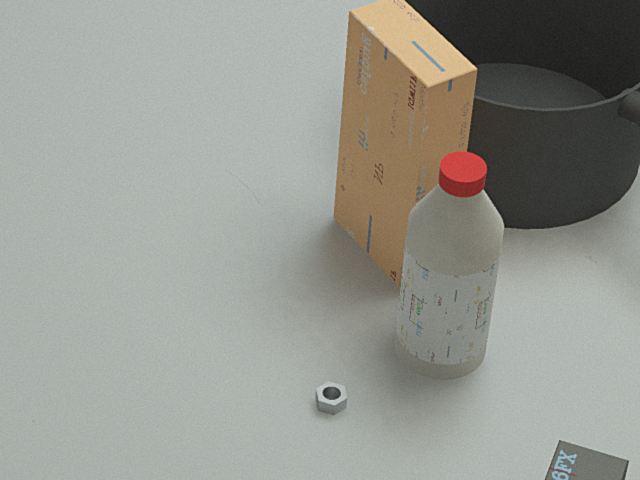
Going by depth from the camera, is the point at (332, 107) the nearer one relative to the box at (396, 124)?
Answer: no
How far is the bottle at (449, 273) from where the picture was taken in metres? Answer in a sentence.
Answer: The bottle at (449, 273) sits about 1.41 meters away.
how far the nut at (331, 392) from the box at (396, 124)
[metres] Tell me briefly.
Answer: About 0.19 meters apart.
